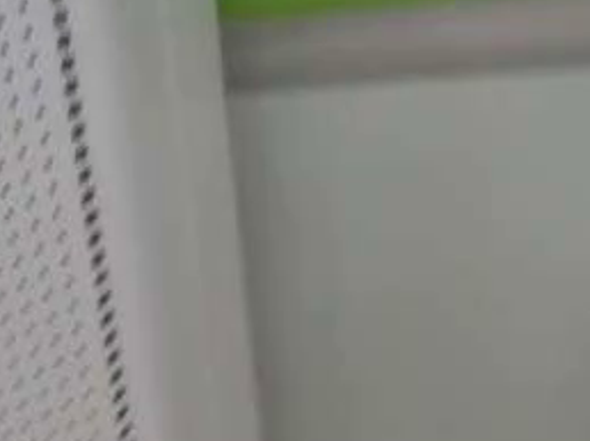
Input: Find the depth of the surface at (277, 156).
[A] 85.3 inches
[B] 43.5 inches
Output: [B] 43.5 inches
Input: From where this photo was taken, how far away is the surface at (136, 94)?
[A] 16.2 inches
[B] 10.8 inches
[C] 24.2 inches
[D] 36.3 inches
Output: [C] 24.2 inches
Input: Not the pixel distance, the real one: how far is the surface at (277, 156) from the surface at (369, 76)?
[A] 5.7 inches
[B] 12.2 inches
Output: [A] 5.7 inches
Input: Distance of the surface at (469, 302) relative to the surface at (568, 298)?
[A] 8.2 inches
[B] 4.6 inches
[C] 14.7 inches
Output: [B] 4.6 inches
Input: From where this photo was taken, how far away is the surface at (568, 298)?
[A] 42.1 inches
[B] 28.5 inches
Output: [A] 42.1 inches
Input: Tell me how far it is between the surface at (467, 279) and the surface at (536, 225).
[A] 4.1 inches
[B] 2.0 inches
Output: [A] 4.1 inches
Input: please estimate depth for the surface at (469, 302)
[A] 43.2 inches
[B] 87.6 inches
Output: [A] 43.2 inches
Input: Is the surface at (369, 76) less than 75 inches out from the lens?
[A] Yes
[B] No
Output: [A] Yes
